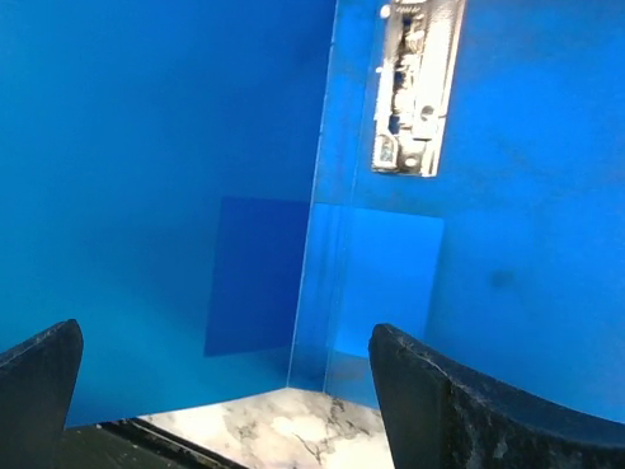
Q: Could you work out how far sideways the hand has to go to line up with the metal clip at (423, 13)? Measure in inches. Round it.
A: Right: 3 in
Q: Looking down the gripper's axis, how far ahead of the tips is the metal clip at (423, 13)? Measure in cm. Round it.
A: 14 cm
